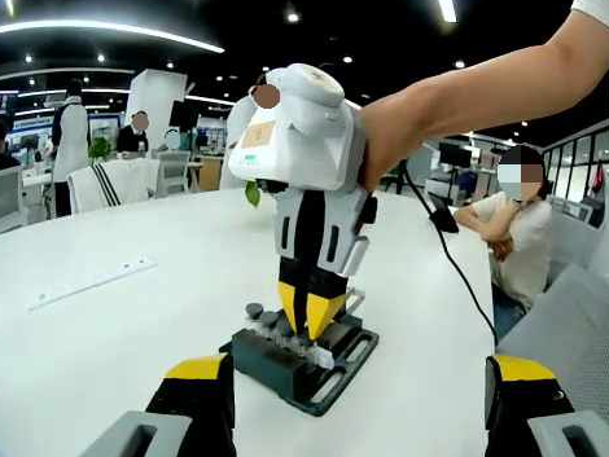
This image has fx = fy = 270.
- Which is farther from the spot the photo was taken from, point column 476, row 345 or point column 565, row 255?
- Probably point column 565, row 255.
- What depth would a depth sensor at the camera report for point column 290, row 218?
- Its depth is about 227 mm.
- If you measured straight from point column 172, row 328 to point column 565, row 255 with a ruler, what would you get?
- Estimated: 1813 mm.
